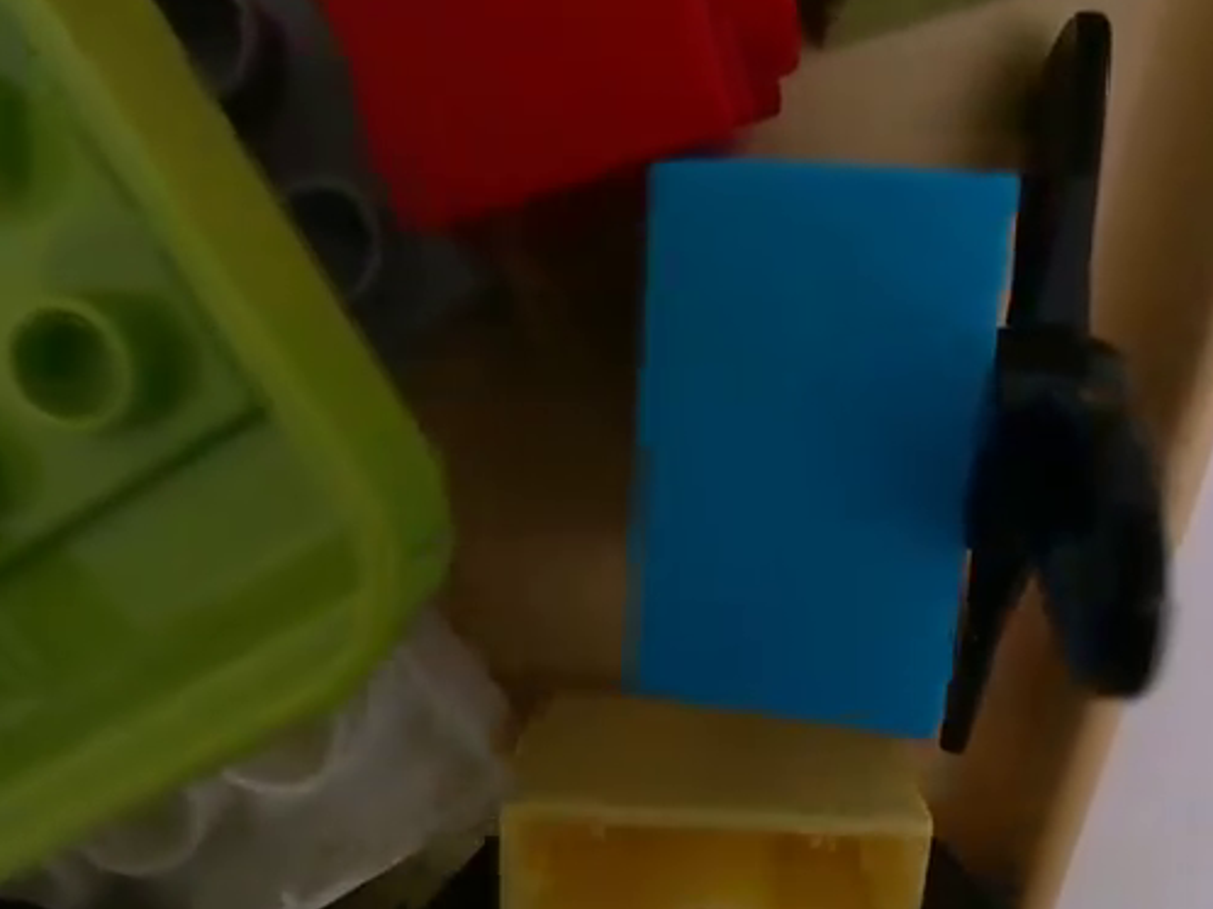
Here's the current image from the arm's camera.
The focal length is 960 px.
### Relative to the photo, should the small yellow plastic block at (714, 866) be pushed down or up so it arrives at the blue block at (822, 298)?
up

### Is the blue block at (822, 298) narrower than 0.8 centimeters or not? True or false?
false

